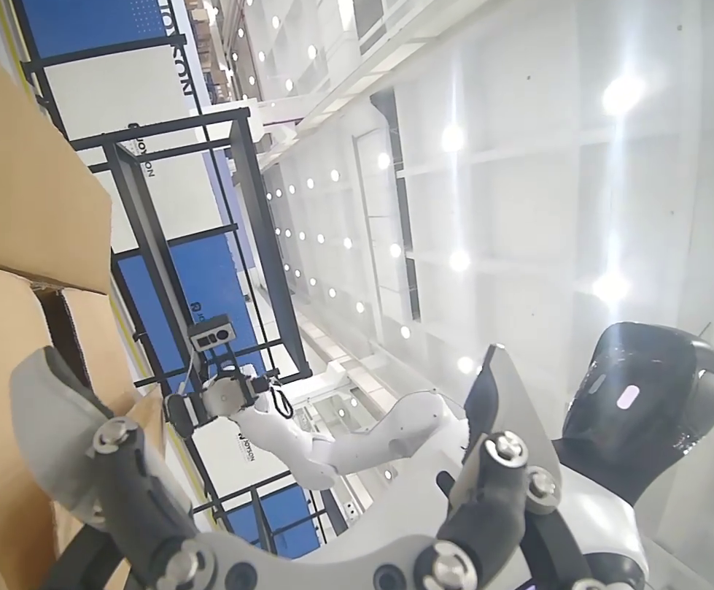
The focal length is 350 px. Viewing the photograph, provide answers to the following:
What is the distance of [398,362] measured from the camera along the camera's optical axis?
6267mm

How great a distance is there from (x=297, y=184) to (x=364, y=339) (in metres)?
3.380

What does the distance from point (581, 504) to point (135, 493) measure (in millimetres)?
528

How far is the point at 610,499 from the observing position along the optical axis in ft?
1.467

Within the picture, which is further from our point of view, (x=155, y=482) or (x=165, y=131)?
(x=165, y=131)

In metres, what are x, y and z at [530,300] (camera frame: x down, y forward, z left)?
(0.076, 4.605, -2.169)

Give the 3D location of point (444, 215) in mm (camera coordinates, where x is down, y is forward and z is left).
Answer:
(-1100, 5148, -1208)

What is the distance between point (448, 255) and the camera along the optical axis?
5.244 metres

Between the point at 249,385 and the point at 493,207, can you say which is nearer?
the point at 249,385

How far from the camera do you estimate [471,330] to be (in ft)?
17.416

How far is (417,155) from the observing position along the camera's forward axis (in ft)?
17.151

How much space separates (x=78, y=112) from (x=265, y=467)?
11.424 feet

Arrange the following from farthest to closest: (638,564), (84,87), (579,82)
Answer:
1. (579,82)
2. (84,87)
3. (638,564)

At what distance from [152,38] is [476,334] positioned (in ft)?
16.071

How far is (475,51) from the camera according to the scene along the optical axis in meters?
4.336

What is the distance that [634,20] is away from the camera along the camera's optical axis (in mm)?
3272

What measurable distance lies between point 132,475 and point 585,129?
186.41 inches

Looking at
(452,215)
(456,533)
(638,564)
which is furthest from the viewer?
(452,215)

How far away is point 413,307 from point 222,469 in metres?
3.844

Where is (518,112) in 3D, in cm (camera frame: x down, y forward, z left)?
(-201.0, 421.1, -178.0)

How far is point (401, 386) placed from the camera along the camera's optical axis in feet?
20.416

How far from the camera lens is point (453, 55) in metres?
4.506

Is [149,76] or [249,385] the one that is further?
[149,76]
